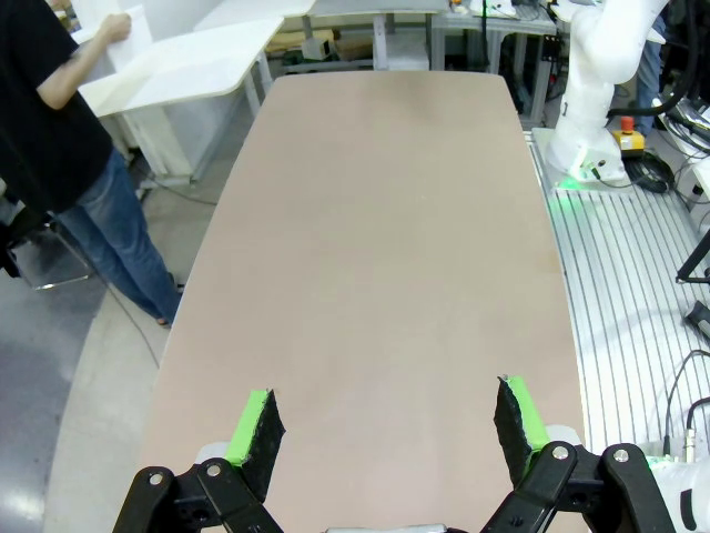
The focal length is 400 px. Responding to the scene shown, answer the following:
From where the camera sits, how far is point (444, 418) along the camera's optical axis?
475 millimetres

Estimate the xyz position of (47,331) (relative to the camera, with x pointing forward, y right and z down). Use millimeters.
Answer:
(1702, -1665, 310)

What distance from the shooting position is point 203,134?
2254 mm

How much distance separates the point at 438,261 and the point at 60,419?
5.967 ft

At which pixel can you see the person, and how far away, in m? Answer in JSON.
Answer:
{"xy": [57, 133], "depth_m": 0.731}

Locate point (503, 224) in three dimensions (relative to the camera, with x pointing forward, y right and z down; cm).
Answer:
(64.1, 24.6, -8.2)

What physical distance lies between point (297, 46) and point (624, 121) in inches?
107.92

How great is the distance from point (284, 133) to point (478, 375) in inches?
25.22

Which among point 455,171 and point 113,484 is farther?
point 113,484

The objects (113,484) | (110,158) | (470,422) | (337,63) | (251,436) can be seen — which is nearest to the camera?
(251,436)

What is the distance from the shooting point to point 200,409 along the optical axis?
0.507m

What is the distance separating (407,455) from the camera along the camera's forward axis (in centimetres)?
45.2

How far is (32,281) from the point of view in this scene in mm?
1913

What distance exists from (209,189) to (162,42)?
0.950 metres

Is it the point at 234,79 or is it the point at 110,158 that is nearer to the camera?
the point at 110,158

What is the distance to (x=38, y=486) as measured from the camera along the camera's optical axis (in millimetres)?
1205

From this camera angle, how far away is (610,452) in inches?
3.18

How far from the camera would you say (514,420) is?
0.109m
